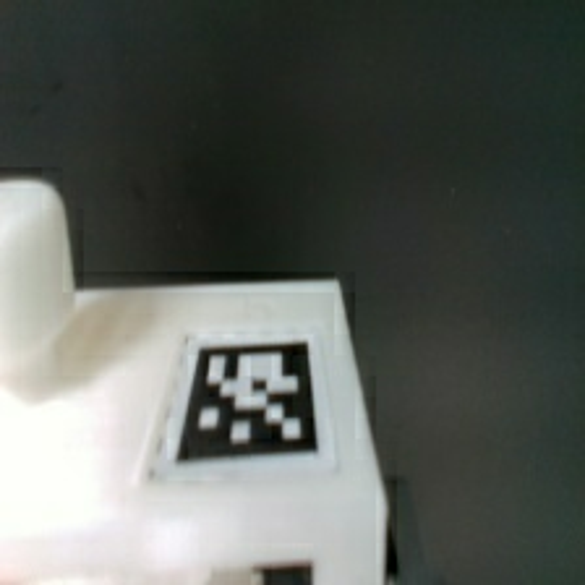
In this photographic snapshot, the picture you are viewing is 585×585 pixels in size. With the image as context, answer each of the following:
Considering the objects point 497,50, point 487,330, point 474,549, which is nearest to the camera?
point 497,50

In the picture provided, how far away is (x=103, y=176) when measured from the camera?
0.14 m

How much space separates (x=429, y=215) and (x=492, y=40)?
0.04 m

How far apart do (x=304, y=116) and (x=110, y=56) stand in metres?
0.06

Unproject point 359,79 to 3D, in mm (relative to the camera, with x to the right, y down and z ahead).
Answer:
(20, -38, 132)

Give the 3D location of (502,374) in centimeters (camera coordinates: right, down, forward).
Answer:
(7.6, 1.8, 15.3)

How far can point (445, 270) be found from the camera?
145 mm

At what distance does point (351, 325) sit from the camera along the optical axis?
0.15 m

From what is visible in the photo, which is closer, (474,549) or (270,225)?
(270,225)

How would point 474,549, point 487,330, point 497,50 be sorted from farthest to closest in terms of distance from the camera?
point 474,549, point 487,330, point 497,50

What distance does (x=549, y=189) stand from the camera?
0.14 meters

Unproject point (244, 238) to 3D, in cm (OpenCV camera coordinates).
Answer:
(-1.9, -1.0, 14.6)

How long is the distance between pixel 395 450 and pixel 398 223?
5.3 centimetres

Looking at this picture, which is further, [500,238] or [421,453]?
[421,453]

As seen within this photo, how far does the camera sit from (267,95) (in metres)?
0.14

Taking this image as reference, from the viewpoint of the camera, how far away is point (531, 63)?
0.13 meters

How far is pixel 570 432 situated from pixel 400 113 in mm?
97

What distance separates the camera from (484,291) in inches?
5.75

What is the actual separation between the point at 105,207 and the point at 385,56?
100mm

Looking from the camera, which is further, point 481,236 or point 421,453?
point 421,453

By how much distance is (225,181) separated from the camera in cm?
14.2

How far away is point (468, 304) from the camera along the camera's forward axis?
14.7 centimetres
